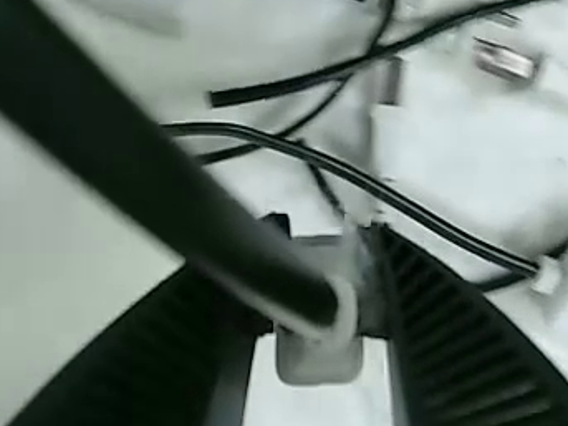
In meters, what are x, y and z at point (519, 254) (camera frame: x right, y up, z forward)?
(0.079, -0.014, 0.248)

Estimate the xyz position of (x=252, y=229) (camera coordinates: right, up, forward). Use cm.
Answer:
(-0.3, -0.2, 8.3)

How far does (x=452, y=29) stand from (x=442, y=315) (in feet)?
0.548

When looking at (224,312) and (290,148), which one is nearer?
(224,312)

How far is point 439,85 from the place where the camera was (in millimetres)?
252

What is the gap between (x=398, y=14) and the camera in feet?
0.828

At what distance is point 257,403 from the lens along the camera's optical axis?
237mm

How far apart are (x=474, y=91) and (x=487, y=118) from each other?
1.0cm

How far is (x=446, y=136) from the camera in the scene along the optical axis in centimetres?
25.0

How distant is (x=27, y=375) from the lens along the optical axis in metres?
0.232

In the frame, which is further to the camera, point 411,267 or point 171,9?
point 171,9

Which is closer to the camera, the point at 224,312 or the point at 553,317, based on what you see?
the point at 224,312

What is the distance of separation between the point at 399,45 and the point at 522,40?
0.048 m

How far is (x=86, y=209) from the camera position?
0.239m

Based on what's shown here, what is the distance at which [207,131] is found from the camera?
0.232 metres

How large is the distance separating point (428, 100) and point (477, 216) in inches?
1.70

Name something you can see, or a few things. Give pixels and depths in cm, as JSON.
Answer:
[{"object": "white plug", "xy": [315, 352], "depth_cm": 11.6}]

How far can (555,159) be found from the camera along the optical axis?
253mm
